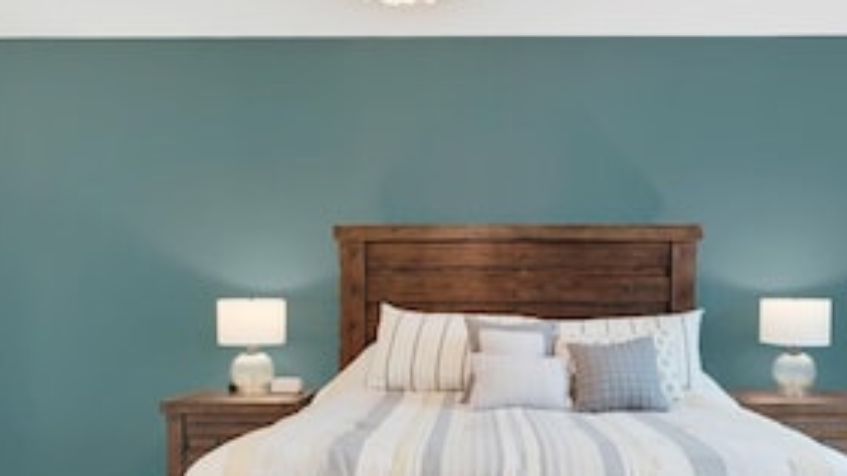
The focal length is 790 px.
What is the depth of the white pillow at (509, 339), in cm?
335.9
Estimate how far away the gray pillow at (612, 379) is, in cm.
304.3
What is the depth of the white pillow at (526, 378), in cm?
306.4
